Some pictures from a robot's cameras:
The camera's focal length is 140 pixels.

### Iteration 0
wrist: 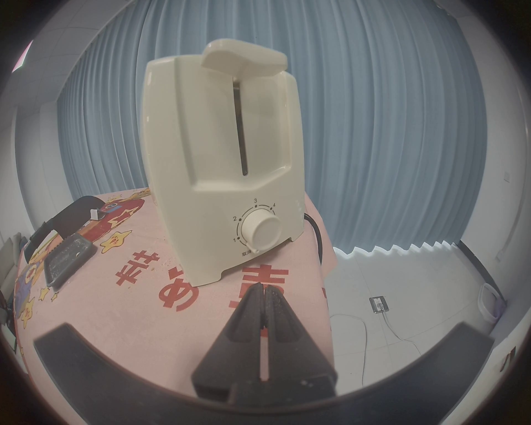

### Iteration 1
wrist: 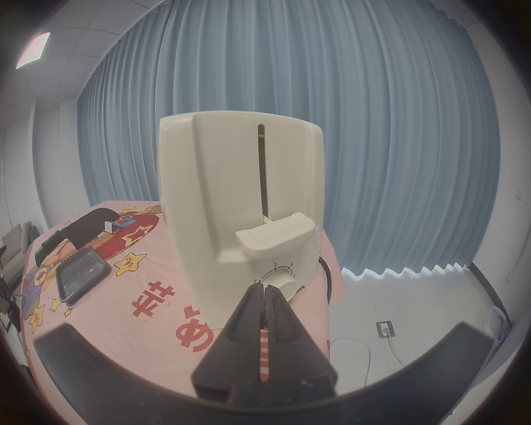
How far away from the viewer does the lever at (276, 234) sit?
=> Looks like 3.5 in.
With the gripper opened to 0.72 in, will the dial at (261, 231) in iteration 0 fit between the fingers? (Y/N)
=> N
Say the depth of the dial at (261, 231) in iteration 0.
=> Somewhere near 3.9 in.
